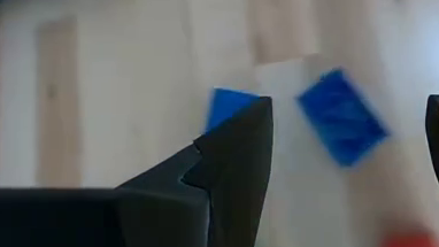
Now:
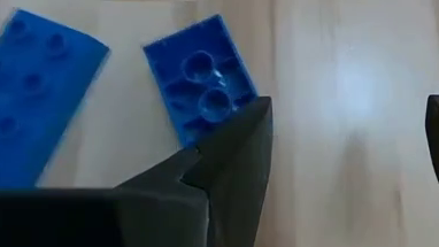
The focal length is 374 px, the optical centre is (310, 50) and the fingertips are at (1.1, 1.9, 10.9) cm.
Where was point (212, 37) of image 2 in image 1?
[340, 85]
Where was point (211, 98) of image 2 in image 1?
[351, 132]
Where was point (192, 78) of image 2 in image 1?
[335, 118]
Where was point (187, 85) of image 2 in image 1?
[333, 123]
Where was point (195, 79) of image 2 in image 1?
[337, 118]
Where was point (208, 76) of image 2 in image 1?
[345, 115]
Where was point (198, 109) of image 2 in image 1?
[344, 142]
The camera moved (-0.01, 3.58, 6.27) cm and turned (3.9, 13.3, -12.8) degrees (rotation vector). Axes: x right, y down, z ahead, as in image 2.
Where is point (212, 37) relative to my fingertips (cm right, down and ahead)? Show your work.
In image 1: (340, 85)
Lens distortion: small
Corrected for the turn = (340, 85) rotated by (-3.9, -13.3, 12.8) degrees = (242, 107)
Parallax in y = 107 - 37 = 70 px
Pixels from centre = 107 - 50 = 57 px
Depth = (focal length · move down - pixels from centre · move ahead) / parallax = (374 · 3.58 - 57 · 6.27) / 70 = (1338.92 - 357.39) / 70 = 981.53 / 70 = 14.0 cm
Right of the camera = (x - centre x) · depth / focal length = (212 - 310) · 14.0 / 374 = -3.7 cm
Down from the camera = (y - centre y) · depth / focal length = (37 - 50) · 14.0 / 374 = -0.5 cm
From the fingertips = (right, down, depth) - fingertips = (-3.7, -0.5, 14.0) - (1.1, 1.9, 10.9) = (-4.8, -2.4, 3.1) cm
If I closed now, would that point be between the fingertips? no
